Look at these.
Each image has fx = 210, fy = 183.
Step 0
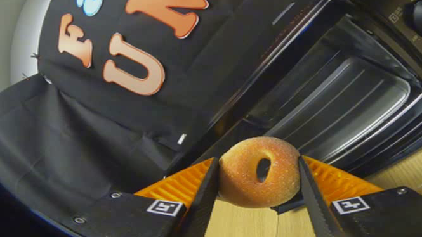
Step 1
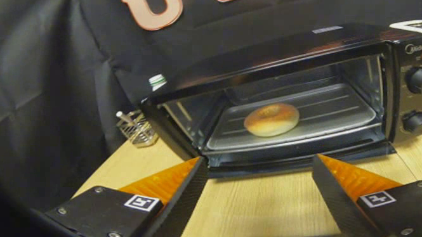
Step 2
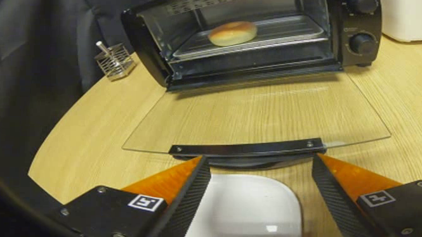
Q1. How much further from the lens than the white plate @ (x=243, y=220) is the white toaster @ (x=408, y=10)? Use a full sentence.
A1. Along the optical axis, the white toaster @ (x=408, y=10) is offset behind the white plate @ (x=243, y=220) by 0.030 metres.

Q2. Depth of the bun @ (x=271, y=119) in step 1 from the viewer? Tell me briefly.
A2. The depth of the bun @ (x=271, y=119) in step 1 is 0.260 metres.

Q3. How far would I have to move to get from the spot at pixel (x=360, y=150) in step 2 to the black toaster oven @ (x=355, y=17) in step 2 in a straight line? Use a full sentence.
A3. The actual distance between the spot at pixel (x=360, y=150) in step 2 and the black toaster oven @ (x=355, y=17) in step 2 is close to 0.177 metres.

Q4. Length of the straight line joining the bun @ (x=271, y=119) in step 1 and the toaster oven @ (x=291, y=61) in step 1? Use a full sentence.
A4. The estimated distance from the toaster oven @ (x=291, y=61) in step 1 to the bun @ (x=271, y=119) in step 1 is 0.106 metres.

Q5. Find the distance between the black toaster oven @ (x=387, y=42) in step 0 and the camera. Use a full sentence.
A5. In camera coordinates, the black toaster oven @ (x=387, y=42) in step 0 has a depth of 0.088 metres.

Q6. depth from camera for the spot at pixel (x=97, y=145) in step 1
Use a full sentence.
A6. From where the picture was taken, the spot at pixel (x=97, y=145) in step 1 is about 0.901 metres away.

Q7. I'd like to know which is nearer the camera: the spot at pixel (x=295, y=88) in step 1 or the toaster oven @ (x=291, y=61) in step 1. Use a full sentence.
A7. Weighing the spot at pixel (x=295, y=88) in step 1 against the toaster oven @ (x=291, y=61) in step 1 for camera distance, the nearer is the toaster oven @ (x=291, y=61) in step 1.

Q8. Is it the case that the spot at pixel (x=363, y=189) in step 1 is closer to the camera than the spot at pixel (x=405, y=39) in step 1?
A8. yes

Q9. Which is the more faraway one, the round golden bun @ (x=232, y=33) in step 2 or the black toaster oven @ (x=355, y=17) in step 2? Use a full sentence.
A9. Between the black toaster oven @ (x=355, y=17) in step 2 and the round golden bun @ (x=232, y=33) in step 2, the one that lies farther from the camera is the round golden bun.

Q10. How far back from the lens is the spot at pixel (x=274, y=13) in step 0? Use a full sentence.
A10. The estimated depth of the spot at pixel (x=274, y=13) in step 0 from the camera is 0.533 metres.

